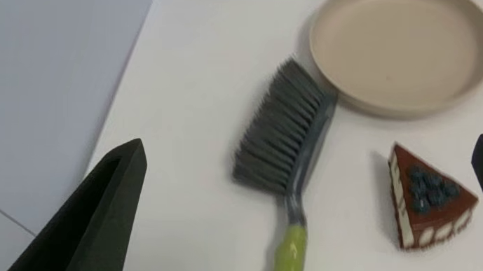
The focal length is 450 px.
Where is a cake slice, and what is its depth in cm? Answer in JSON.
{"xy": [434, 203], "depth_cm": 38.3}
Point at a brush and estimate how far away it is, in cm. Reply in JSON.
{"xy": [282, 140], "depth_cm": 44.0}
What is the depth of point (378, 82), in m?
0.511
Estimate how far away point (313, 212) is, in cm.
44.3
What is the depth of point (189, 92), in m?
0.531
